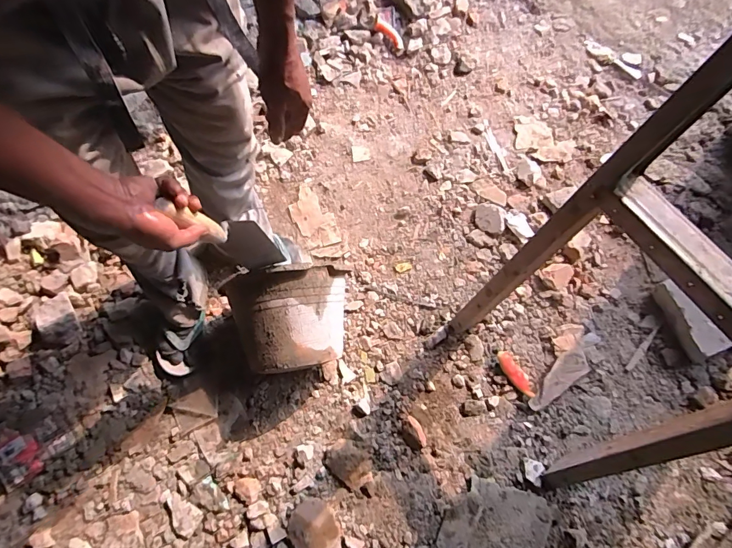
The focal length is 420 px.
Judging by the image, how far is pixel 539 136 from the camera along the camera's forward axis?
1.195 meters

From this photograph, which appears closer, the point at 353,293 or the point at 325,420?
the point at 325,420

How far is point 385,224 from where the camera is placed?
1105 mm

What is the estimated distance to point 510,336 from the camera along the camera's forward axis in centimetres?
98.4

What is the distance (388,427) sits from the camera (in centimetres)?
90.4

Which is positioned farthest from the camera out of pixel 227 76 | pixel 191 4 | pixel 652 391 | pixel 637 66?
pixel 637 66

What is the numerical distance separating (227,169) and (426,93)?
2.435 ft

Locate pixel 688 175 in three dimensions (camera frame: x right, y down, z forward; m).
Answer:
(0.861, -0.264, 1.113)

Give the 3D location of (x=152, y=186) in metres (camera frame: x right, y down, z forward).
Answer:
(-0.263, -0.109, 0.515)

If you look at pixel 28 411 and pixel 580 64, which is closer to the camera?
pixel 28 411

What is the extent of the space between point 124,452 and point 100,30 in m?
0.806

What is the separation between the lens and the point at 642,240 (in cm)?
59.1

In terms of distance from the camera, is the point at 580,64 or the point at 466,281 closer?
the point at 466,281

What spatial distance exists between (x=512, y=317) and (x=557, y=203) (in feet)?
1.132

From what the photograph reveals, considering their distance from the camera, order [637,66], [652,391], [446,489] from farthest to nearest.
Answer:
[637,66] → [652,391] → [446,489]

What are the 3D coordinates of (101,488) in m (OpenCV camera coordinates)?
(-0.546, 0.444, 0.862)

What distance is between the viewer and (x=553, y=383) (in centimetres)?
93.1

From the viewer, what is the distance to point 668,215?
0.577 metres

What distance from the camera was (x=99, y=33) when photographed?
446 millimetres

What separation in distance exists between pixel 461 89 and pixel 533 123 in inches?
9.15

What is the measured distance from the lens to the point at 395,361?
3.181 ft

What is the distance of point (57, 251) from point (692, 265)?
1.260 m

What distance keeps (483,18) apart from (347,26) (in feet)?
1.432
